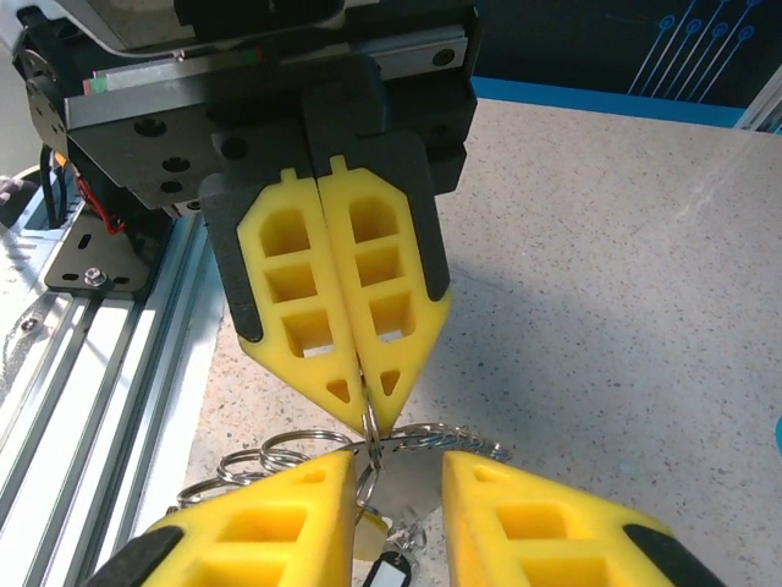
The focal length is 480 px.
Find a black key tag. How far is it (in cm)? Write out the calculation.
Position in the image: (392, 569)
Opposite edges: (372, 569), (411, 569)
Apparent span = 411 - 372 = 39 px
True span ≈ 2.1 cm
Distance = focal length * true span / apparent span = 480 * 2.1 / 39 = 25.8 cm
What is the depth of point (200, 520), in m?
0.066
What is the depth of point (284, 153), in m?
0.113
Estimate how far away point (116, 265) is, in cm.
35.1
